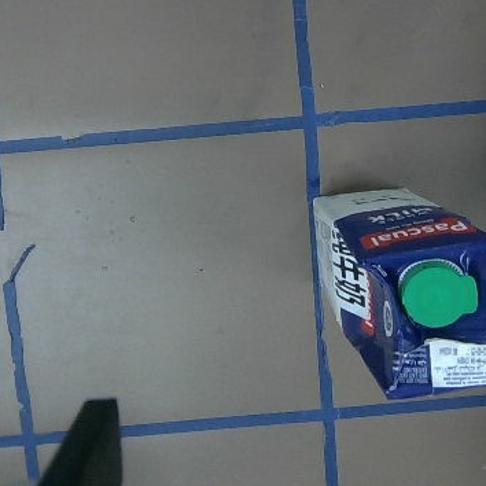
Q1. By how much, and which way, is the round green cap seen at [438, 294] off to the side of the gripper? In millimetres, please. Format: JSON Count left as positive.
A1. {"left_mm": -73}

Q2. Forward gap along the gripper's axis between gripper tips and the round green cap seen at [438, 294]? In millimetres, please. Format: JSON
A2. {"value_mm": 148}

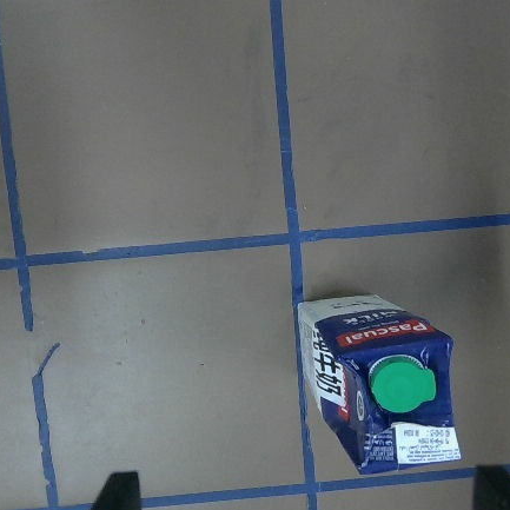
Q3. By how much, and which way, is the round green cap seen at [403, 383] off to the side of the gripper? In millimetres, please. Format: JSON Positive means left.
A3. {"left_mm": -68}

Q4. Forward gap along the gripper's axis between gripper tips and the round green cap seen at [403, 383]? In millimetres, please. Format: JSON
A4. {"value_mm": 152}

